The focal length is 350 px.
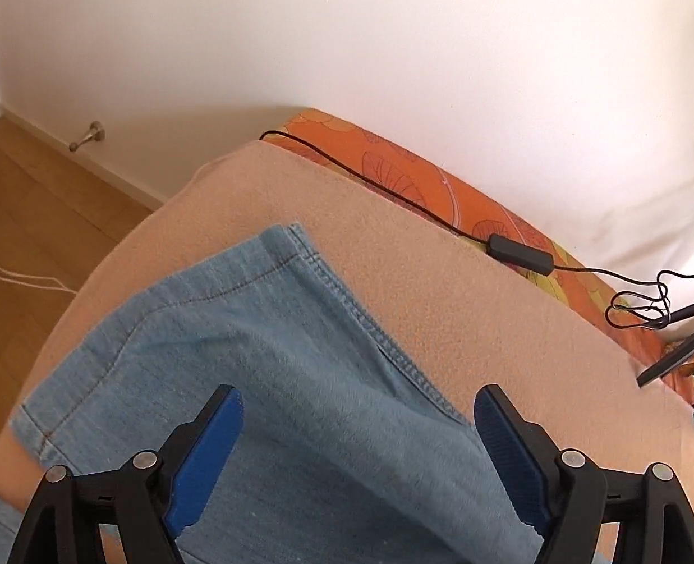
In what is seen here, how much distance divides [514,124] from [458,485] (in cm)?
31.5

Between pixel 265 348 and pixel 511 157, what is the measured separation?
11.84 inches

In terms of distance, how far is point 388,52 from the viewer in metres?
0.284

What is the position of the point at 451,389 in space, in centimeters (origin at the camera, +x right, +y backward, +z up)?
(7.1, -22.1, -7.3)

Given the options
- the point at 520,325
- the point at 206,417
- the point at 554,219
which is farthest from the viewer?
the point at 554,219

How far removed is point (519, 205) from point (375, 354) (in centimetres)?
26.6

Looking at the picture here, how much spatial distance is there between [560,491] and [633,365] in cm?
38.4

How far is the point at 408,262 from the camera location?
0.267m

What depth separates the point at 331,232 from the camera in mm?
263

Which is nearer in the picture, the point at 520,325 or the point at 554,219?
the point at 520,325

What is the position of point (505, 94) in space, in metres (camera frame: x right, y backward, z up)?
(0.148, -0.267, 0.180)

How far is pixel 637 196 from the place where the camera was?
0.264 metres

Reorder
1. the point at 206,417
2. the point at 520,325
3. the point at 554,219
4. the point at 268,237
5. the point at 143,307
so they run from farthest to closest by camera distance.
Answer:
the point at 554,219 → the point at 520,325 → the point at 268,237 → the point at 143,307 → the point at 206,417

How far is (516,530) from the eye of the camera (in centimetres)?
15.9

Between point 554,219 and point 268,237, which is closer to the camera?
point 268,237

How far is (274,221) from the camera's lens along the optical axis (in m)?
0.254

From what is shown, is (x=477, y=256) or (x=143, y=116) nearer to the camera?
(x=477, y=256)

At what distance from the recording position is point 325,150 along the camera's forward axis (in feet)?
1.055

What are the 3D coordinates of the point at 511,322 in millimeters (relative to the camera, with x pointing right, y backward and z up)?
(138, -267, -34)

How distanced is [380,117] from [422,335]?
0.242m

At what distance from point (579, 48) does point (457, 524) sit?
0.376 meters

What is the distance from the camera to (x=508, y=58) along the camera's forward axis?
240 mm

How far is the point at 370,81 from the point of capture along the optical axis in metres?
0.317
